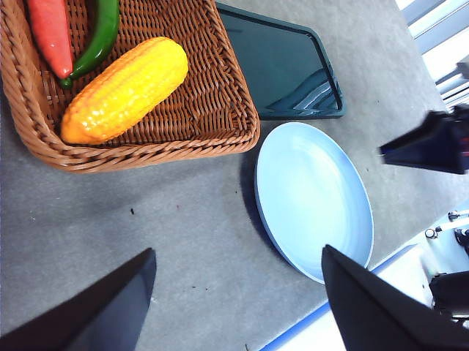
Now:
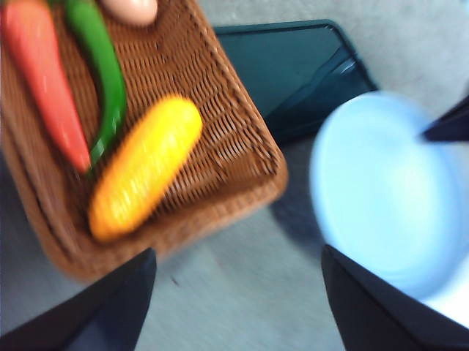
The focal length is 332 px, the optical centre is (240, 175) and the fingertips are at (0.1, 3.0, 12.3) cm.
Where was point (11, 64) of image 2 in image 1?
out of view
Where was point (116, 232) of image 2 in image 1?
[88, 136]
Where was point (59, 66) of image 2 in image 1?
out of view
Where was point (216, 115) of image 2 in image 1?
[201, 71]
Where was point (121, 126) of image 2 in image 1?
[107, 53]
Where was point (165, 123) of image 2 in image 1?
[155, 55]
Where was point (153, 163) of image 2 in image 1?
[137, 84]
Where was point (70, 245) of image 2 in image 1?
[47, 129]
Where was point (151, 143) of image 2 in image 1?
[139, 66]
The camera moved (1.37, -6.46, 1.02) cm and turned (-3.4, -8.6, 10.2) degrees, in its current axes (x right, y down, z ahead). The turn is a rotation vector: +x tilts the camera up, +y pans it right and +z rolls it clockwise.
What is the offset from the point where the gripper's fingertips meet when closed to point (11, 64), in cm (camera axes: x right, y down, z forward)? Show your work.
Match in image 1: out of view, so can't triangulate
Depth ≈ 25.8 cm
Right of the camera = (x - centre x) × depth / focal length = (11 - 240) × 25.8 / 332 = -17.8 cm
Down from the camera = (y - centre y) × depth / focal length = (64 - 175) × 25.8 / 332 = -8.6 cm
Offset = (right, down, depth) - fingertips = (-17.8, -8.6, 25.8) - (0.1, 3.0, 12.3) = (-17.9, -11.6, 13.5) cm
If I closed now, would that point be between the fingertips? no
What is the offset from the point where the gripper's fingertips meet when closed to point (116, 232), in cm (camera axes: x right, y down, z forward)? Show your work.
Match in image 1: (88, 136)
Lens distortion: small
Without the rotation = (88, 136) rotated by (3.4, 8.6, -10.2) degrees = (138, 141)
Shift in y = 141 - 232 = -91 px
Pixels from centre = 141 - 175 = -34 px
Depth = (focal length × move down - pixels from centre × move ahead) / shift = (332 × (-6.46) - (-34) × 1.02) / (-91) = (-2144.72 - (-34.68)) / (-91) = -2110.04 / (-91) = 23.2 cm
Right of the camera = (x - centre x) × depth / focal length = (116 - 240) × 23.2 / 332 = -8.7 cm
Down from the camera = (y - centre y) × depth / focal length = (232 - 175) × 23.2 / 332 = 4.0 cm
Offset = (right, down, depth) - fingertips = (-8.7, 4.0, 23.2) - (0.1, 3.0, 12.3) = (-8.8, 1.0, 10.9) cm
If I closed now, would that point be between the fingertips? no
